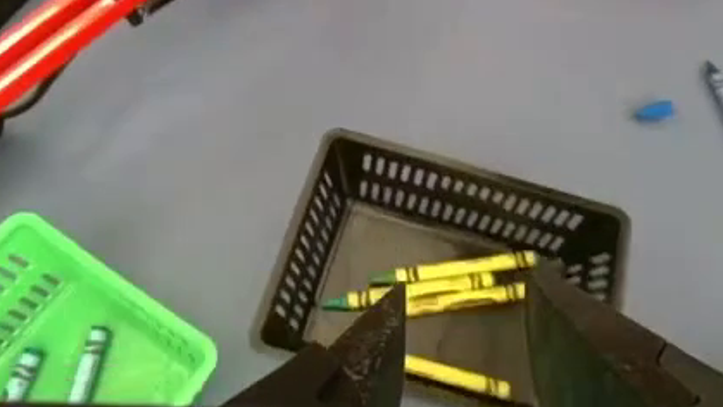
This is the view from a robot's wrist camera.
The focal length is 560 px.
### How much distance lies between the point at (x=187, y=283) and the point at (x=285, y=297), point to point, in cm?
7.2 centimetres.

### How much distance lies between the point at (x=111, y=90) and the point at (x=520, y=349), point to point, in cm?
28.2 centimetres.

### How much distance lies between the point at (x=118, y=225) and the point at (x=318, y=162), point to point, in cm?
12.5 centimetres.

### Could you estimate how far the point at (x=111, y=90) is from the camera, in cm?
34.7 centimetres.

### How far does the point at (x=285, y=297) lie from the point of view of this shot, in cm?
26.1 centimetres.

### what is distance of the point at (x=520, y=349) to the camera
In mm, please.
292 millimetres.

